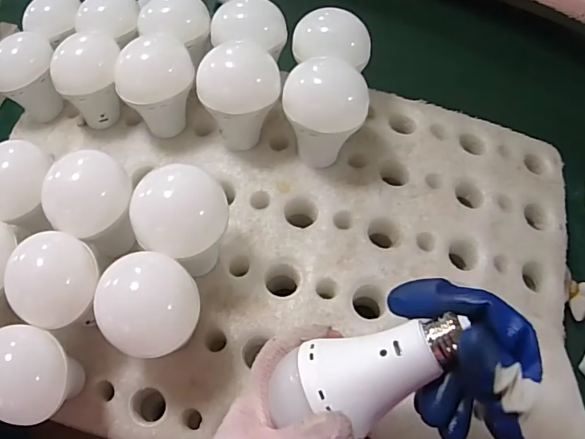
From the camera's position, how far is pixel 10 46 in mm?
392

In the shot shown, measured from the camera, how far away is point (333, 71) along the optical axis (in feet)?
1.21

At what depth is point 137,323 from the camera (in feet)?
0.91

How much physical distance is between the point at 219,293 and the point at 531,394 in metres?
0.24

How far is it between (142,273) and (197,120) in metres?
0.20

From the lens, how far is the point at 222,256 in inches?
15.07

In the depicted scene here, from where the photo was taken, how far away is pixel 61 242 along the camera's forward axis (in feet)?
0.99

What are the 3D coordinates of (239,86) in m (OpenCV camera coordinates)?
(-0.039, -0.103, 0.368)

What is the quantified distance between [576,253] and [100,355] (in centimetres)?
49.0

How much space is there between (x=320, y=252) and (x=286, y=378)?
0.457 feet

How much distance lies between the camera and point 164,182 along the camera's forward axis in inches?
12.33

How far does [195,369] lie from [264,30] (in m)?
0.28

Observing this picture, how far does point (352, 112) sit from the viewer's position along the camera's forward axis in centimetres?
36.6

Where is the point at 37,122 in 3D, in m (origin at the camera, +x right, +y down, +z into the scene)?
(-0.254, -0.108, 0.450)

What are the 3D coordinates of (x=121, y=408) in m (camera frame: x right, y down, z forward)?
(-0.126, 0.137, 0.328)

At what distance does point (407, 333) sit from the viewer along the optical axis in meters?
0.25

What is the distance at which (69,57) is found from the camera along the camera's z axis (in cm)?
37.7
